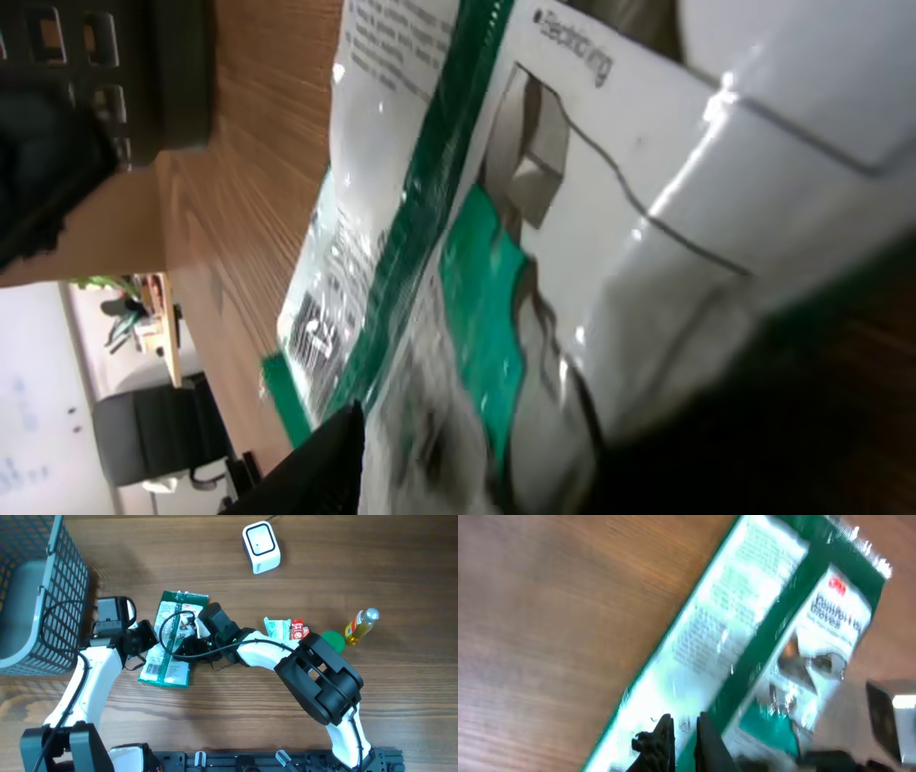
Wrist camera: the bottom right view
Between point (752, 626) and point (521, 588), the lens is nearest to point (521, 588).
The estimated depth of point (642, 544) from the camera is 149 mm.
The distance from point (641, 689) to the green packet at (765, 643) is 94 mm.
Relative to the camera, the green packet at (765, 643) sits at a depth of 169 mm.
